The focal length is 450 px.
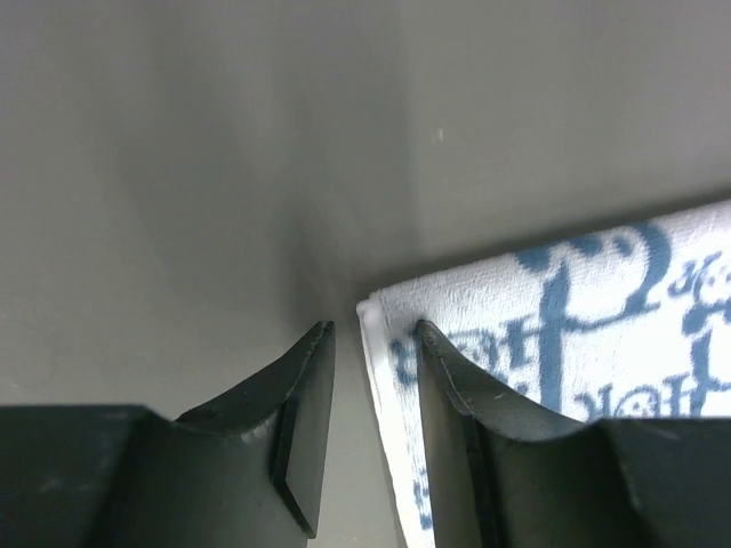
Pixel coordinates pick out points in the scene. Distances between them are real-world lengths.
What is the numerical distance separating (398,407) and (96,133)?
0.431ft

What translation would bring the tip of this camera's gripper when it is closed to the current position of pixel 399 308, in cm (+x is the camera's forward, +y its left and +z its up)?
(0.7, -0.9, 0.7)

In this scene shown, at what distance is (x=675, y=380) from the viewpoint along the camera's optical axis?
0.646 ft

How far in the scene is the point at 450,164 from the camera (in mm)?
141

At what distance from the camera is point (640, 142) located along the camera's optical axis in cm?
15.5

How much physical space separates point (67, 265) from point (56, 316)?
17 mm

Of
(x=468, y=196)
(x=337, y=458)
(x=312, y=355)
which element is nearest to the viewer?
(x=312, y=355)

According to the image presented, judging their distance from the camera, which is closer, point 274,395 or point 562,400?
point 274,395

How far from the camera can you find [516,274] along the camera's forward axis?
0.527ft

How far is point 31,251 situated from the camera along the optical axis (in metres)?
0.121

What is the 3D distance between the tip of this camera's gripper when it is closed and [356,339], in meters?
0.010

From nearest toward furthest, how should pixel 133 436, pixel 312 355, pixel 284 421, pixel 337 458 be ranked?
pixel 133 436, pixel 284 421, pixel 312 355, pixel 337 458

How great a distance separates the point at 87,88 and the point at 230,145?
36mm

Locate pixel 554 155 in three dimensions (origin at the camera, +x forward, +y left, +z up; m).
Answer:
(0.149, -0.061, 0.040)

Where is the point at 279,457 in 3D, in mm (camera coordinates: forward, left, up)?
(61, 13, -25)

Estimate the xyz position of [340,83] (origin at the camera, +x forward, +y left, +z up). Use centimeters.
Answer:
(12.5, 0.9, 5.3)

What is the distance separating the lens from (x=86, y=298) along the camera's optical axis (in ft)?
0.422

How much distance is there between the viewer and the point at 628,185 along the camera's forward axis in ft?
0.527

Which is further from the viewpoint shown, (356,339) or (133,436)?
(356,339)

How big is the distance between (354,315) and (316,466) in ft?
0.205

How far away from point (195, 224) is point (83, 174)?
31mm

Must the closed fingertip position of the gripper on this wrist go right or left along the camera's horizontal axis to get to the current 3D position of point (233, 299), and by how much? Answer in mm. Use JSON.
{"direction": "left", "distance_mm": 44}

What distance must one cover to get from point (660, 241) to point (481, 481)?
0.154 meters

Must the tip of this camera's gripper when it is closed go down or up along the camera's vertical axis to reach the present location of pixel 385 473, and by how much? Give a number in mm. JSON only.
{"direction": "down", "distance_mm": 63}

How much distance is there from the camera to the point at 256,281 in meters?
0.140

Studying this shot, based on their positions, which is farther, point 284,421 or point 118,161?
point 118,161

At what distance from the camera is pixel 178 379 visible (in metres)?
0.145
